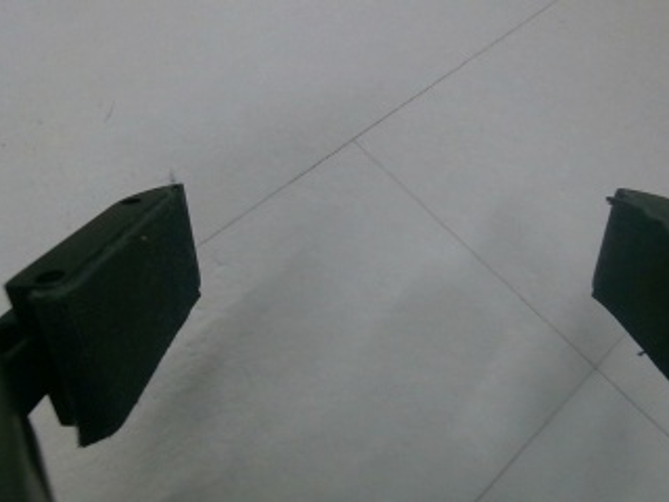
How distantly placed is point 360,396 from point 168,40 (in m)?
0.135

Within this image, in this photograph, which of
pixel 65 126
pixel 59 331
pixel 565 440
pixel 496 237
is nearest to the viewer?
pixel 59 331

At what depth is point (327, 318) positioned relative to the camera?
0.116 meters

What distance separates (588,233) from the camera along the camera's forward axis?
4.85 inches

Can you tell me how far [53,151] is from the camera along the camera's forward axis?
0.141 metres

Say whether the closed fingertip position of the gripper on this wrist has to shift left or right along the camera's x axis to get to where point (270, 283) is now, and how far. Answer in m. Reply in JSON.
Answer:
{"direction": "left", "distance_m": 0.029}

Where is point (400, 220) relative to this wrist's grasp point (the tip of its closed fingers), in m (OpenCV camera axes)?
(0.006, -0.004, 0.020)

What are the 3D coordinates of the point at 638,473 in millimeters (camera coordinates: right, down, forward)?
(69, 50, 97)

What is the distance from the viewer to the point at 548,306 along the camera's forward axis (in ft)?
0.376

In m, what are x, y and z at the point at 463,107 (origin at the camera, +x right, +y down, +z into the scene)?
(0.042, -0.046, 0.144)

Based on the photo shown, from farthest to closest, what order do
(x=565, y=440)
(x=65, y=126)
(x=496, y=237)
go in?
(x=65, y=126) → (x=496, y=237) → (x=565, y=440)

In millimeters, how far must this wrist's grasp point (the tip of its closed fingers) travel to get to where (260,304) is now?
38

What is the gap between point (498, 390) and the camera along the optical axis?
0.106 m

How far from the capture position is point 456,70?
151 mm

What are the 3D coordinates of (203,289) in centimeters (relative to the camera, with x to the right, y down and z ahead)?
(-3.4, 1.0, 12.0)

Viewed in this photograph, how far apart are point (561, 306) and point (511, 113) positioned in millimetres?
65

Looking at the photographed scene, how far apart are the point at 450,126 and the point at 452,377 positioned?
0.254 feet

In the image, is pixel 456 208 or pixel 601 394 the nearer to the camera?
pixel 601 394

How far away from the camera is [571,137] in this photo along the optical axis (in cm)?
13.8

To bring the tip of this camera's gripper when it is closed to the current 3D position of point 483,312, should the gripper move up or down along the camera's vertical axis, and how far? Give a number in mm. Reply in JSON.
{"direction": "down", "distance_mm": 20}

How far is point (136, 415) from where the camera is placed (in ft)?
0.353

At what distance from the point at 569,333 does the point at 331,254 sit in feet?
0.213

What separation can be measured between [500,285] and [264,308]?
2.44 inches

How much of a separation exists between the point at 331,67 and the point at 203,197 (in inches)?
2.44

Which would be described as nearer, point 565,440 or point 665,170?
point 565,440

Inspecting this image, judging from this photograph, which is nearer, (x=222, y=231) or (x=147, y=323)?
(x=147, y=323)

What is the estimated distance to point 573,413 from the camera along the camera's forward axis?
0.103m
